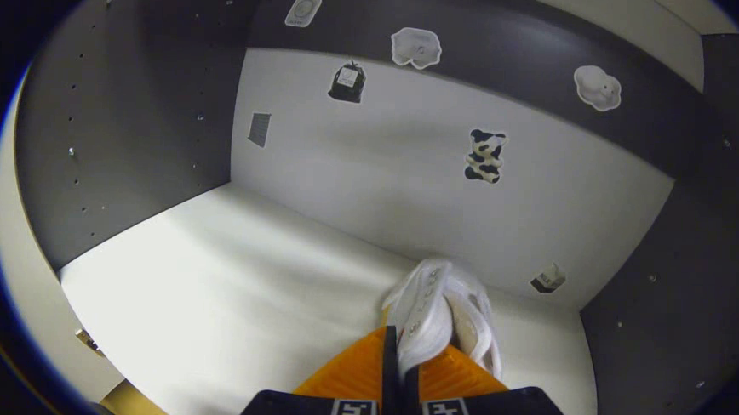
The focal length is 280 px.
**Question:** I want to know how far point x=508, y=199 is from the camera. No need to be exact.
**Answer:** Roughly 8 inches.

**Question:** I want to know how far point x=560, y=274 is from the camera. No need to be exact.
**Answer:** Roughly 9 inches.

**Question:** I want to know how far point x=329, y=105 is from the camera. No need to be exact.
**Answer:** Roughly 10 inches.

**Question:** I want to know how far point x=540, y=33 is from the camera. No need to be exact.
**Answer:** Roughly 6 inches.

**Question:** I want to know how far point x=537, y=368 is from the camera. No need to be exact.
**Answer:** Roughly 6 inches.

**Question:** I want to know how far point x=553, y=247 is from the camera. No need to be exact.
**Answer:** Roughly 8 inches.

